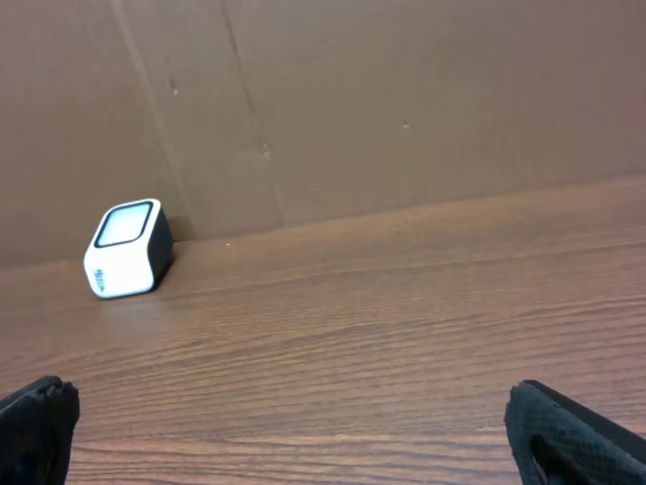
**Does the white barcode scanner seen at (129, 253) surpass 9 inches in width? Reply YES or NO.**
NO

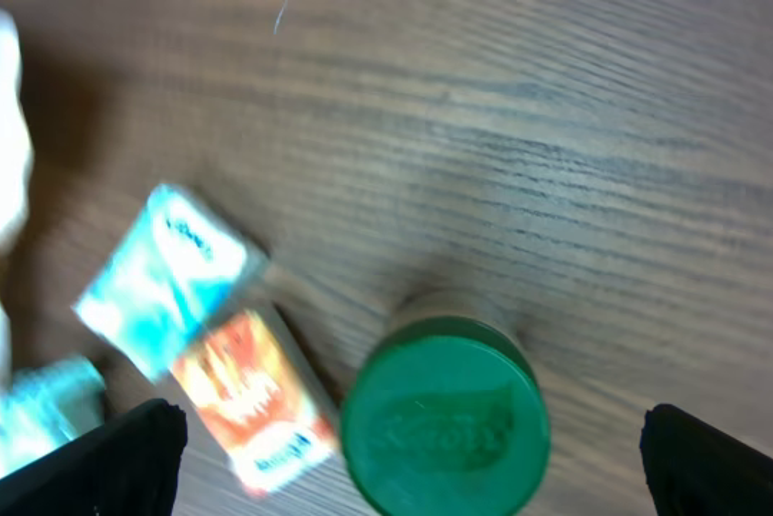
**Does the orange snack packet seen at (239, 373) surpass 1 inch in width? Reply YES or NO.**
YES

